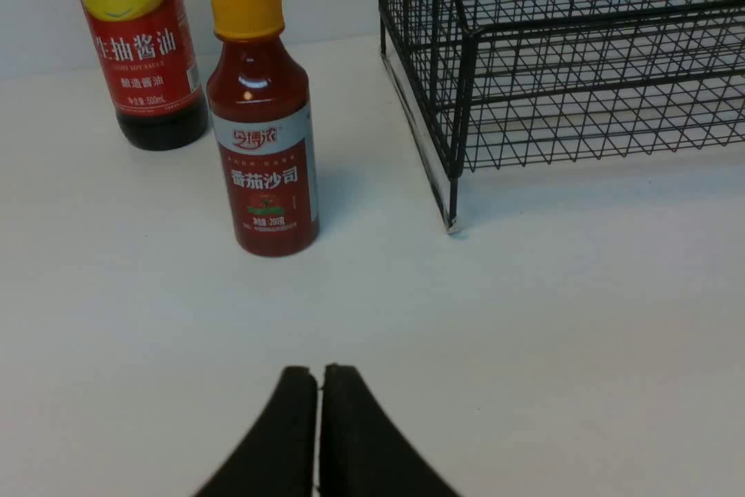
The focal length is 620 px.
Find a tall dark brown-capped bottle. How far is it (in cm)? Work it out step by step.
Location: (151, 82)
Endpoints: (106, 79), (196, 59)
Apparent span = sqrt((196 - 106)^2 + (79 - 59)^2) = 92 px
True span: about 6.2 cm
Depth = focal length * true span / apparent span = 620 * 6.2 / 92 = 41.8 cm
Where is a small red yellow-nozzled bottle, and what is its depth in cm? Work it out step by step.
Location: (269, 172)
Endpoints: (214, 131), (311, 123)
Apparent span = sqrt((311 - 214)^2 + (131 - 123)^2) = 97 px
True span: about 4.8 cm
Depth = focal length * true span / apparent span = 620 * 4.8 / 97 = 30.7 cm
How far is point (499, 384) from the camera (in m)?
0.285
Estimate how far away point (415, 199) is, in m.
0.390
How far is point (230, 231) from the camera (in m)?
0.380
